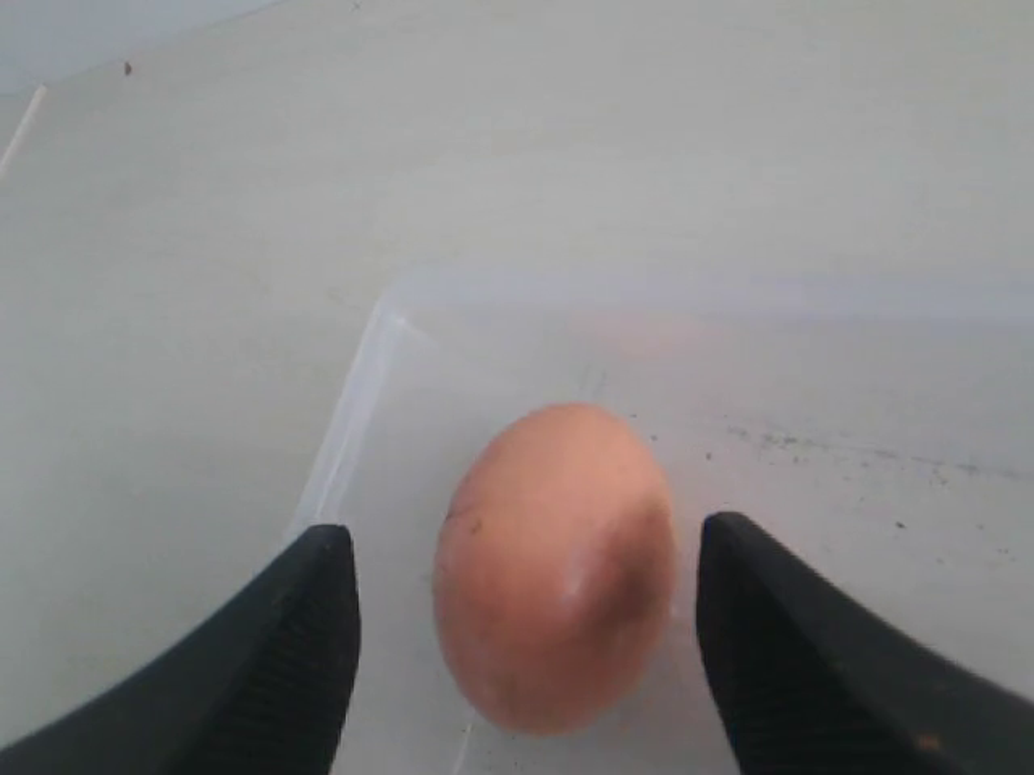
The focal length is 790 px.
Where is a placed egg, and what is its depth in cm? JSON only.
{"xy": [558, 556], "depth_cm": 12.2}
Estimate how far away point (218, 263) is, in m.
0.31
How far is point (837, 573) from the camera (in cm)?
14.0
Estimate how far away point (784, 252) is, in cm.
17.1
